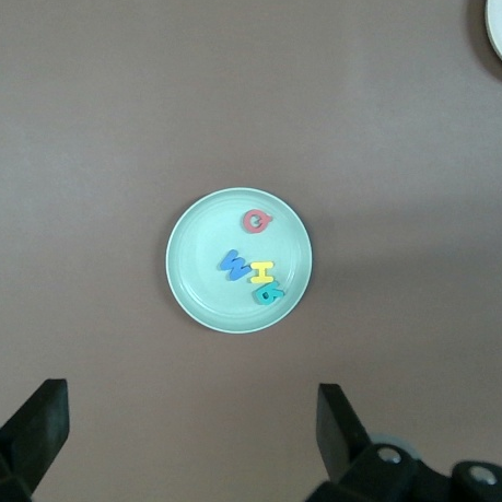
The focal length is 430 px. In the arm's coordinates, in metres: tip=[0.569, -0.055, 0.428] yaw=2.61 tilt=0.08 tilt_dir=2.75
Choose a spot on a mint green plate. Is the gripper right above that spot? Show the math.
Mint green plate: at (210, 229)
Going straight down, the gripper lands at: (189, 266)
Error right in the picture ≈ 0.031 m
Error up in the picture ≈ 0.050 m
Picture right, in the arm's axes = (cos(yaw), sin(yaw)) = (cos(2.61), sin(2.61)) = (-0.862, 0.507)
Picture up, in the arm's axes = (-sin(yaw), cos(yaw)) = (-0.507, -0.862)
Move = error right * picture right + error up * picture up = 0.031 * (-0.862, 0.507) + 0.050 * (-0.507, -0.862) = (-0.052, -0.027) m
Target = tip + move = (0.569, -0.055) + (-0.052, -0.027) = (0.517, -0.082) m
Length of the move = sqrt((-0.052)^2 + (-0.027)^2) = 0.059 m
Lined up (within 0.02 m)? 0.059 >= 0.02, so no
